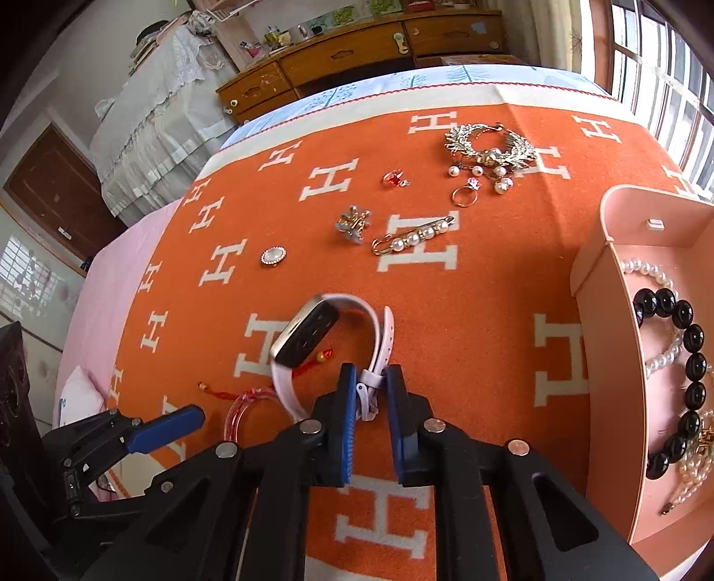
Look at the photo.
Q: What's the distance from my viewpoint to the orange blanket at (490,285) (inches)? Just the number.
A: 5.2
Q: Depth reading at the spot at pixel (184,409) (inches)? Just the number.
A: 5.3
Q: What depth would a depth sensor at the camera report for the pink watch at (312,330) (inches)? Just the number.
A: 5.5
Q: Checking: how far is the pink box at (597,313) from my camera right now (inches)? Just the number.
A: 3.5
